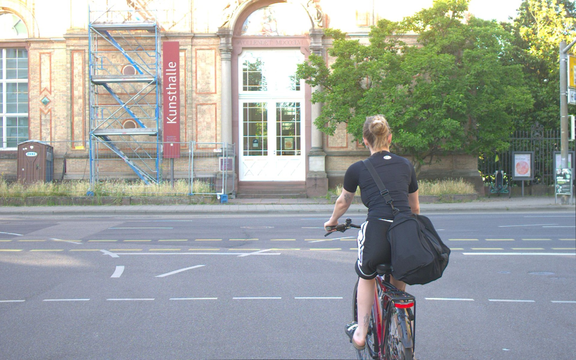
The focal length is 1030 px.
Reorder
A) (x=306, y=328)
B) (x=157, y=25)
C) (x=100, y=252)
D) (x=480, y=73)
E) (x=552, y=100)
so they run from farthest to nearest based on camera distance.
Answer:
(x=552, y=100)
(x=157, y=25)
(x=480, y=73)
(x=100, y=252)
(x=306, y=328)

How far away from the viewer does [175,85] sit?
37.4 m

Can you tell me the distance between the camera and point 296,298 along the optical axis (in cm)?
1172

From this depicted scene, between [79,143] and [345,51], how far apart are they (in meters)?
11.6

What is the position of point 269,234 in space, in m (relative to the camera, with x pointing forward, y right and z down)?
(21.55, -0.35, 1.21)

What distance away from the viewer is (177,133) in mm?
37459

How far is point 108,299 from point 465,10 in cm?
2712

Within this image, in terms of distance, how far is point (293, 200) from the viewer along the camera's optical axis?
124 feet

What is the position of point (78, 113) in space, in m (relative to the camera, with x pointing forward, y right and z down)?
(40.78, -8.23, -2.46)

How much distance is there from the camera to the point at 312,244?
1927 centimetres

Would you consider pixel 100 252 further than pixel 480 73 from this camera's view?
No

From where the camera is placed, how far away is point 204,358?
813 centimetres

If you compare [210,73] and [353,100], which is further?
[210,73]

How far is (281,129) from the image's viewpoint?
41.2 metres

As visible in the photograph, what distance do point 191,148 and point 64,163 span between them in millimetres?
5375

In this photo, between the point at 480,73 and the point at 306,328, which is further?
the point at 480,73

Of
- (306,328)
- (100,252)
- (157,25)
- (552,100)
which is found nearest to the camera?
(306,328)

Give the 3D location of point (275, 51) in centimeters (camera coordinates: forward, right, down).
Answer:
(4112, -41, -496)

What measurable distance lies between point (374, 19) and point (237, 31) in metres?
5.44

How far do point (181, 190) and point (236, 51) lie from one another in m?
6.65

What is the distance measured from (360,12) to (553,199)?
10400 millimetres

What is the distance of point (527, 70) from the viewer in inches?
1538

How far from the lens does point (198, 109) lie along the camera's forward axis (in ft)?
134
